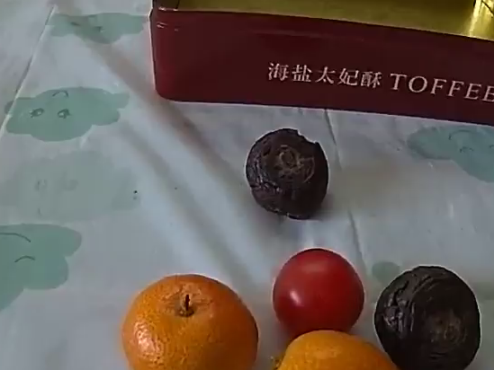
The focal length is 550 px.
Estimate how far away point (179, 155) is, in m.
0.251
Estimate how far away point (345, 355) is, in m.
0.155
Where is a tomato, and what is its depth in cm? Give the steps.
Position in the image: (318, 292)
Edges: (272, 296), (362, 285)
Span in pixels = √((362 − 272)² + (296 − 285)²) = 91 px
Real span ≈ 3.0 cm
Distance = focal length × real span ÷ span in pixels = 550 × 3.0 ÷ 91 = 18.1 cm
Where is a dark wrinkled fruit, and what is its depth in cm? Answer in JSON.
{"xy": [428, 321], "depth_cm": 17.4}
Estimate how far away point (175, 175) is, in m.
0.242
